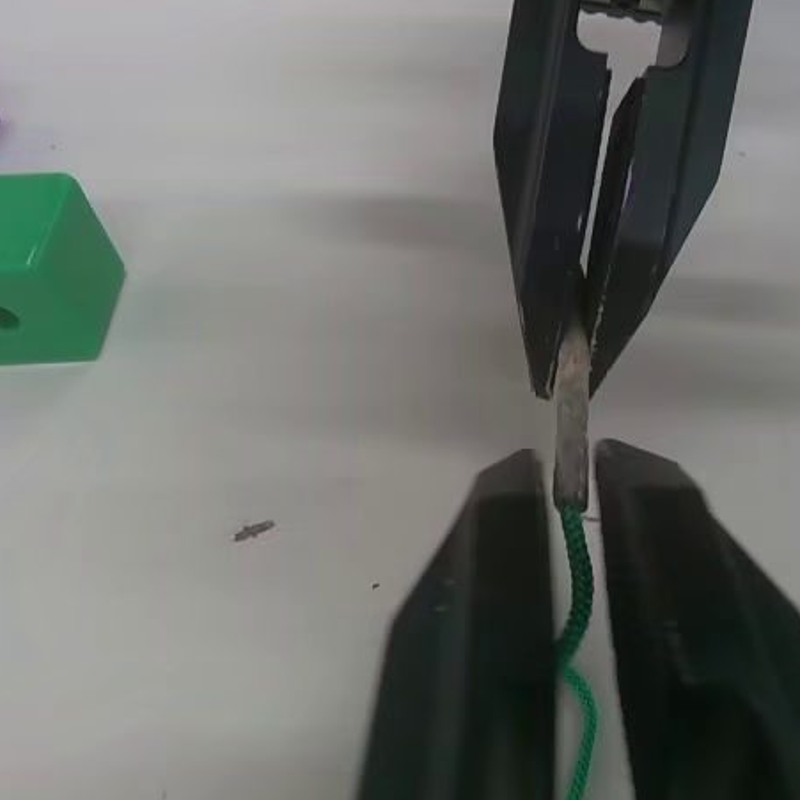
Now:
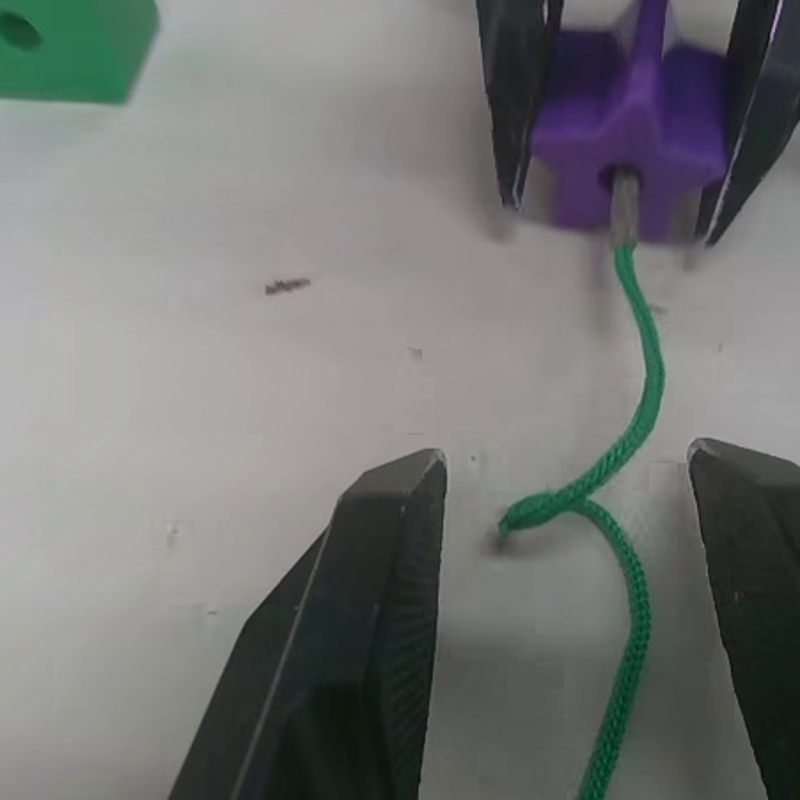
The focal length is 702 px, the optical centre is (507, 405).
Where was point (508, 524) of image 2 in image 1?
moved
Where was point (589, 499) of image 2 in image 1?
moved
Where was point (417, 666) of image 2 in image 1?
on the gripper
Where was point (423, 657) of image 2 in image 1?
on the gripper
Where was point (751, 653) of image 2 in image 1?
on the gripper
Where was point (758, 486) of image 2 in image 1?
on the gripper
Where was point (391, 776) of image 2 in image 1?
on the gripper
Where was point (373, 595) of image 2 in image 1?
on the gripper
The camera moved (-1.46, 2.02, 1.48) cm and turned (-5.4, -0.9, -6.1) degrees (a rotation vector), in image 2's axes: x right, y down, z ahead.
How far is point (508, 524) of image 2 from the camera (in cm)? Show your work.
Same point in image 1: it moved, so can't triangulate
Depth ≈ 10.1 cm
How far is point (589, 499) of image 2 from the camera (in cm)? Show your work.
Same point in image 1: it moved, so can't triangulate
Depth ≈ 10.4 cm
